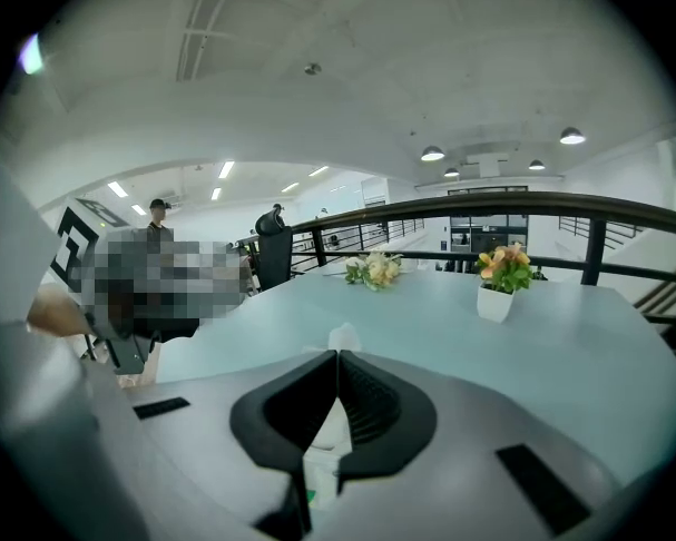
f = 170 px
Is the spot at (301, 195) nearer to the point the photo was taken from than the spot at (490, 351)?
nope
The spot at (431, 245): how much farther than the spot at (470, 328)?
Roughly 5.63 meters farther from the camera.
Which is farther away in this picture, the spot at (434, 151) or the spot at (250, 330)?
The spot at (434, 151).
